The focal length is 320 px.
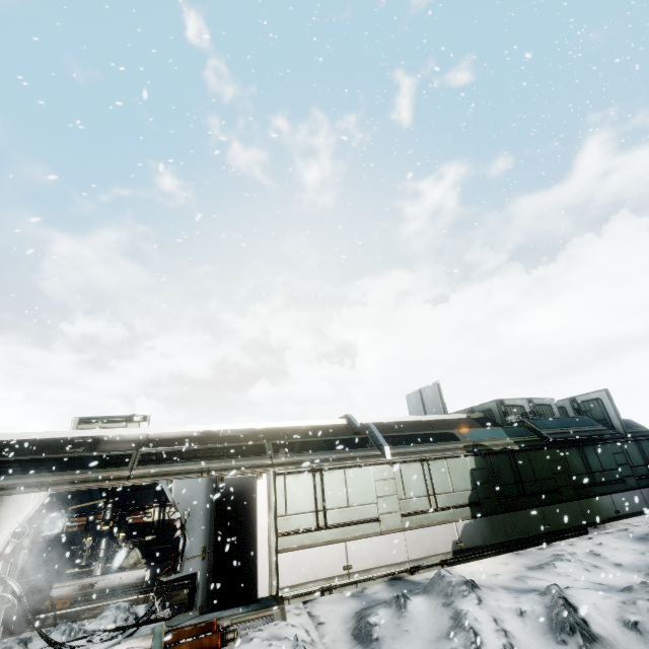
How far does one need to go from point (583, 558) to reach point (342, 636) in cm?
755

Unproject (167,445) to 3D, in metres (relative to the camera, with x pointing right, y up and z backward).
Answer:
(-4.93, -3.81, -10.20)

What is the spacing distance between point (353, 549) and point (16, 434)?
10505 millimetres

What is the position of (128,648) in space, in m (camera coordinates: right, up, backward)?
(-3.57, -5.89, -5.90)

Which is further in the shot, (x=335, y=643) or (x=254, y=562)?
(x=254, y=562)

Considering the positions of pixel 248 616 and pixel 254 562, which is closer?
pixel 248 616

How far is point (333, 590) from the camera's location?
26.5ft

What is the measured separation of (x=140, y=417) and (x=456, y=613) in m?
12.5

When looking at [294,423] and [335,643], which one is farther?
[294,423]

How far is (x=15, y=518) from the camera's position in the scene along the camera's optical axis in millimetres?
6480

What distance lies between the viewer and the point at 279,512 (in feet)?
27.7

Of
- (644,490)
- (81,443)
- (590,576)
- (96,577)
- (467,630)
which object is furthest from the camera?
(644,490)

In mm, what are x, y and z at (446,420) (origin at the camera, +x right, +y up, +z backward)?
(5493, -4307, -14586)

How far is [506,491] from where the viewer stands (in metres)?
10.8

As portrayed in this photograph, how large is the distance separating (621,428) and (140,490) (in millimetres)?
21673

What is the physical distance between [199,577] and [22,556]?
367 cm

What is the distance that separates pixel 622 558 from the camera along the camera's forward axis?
902 cm

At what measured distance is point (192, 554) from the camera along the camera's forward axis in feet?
23.8

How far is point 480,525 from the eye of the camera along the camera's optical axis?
10.0 meters

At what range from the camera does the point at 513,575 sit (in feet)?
26.9

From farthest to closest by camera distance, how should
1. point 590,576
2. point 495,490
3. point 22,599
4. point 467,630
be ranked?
point 495,490 > point 590,576 > point 22,599 > point 467,630

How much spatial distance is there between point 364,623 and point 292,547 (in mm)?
2458

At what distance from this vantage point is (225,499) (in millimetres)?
8305
